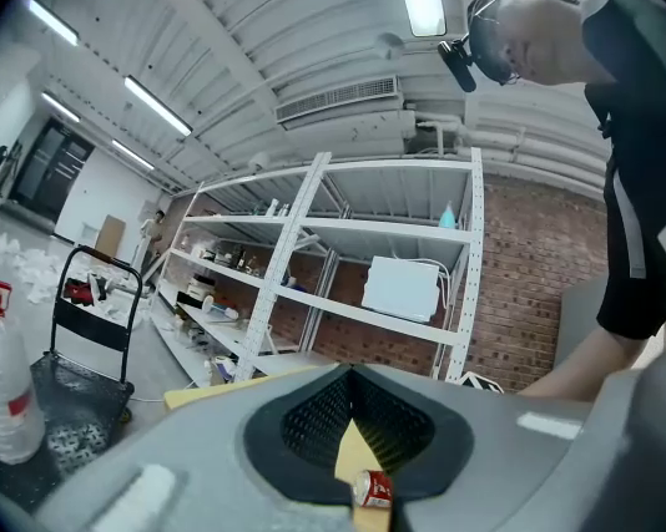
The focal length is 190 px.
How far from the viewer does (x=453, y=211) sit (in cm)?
115.2

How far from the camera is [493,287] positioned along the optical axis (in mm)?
1076

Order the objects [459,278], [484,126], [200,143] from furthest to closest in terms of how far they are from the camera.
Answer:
1. [200,143]
2. [484,126]
3. [459,278]

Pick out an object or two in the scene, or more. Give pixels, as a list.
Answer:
- can (374,491)

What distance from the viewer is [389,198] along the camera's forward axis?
1296 mm

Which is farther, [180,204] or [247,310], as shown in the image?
[180,204]

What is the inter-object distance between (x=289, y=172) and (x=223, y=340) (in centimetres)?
123.7

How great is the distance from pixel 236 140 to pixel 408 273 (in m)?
3.196

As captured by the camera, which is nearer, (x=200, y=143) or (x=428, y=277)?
(x=428, y=277)

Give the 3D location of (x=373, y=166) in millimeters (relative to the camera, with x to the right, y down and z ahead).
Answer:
(228, -581, 1002)

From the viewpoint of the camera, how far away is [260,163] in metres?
1.696

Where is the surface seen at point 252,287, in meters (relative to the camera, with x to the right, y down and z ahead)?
(-0.881, 0.229, 1.978)

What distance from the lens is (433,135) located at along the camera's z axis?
1.369 metres

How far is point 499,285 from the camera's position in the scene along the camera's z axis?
1.057 meters

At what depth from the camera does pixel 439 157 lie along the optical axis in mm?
1384

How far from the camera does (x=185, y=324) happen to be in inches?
71.57

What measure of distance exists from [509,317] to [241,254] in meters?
2.029

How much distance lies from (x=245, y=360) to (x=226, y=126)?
3025mm
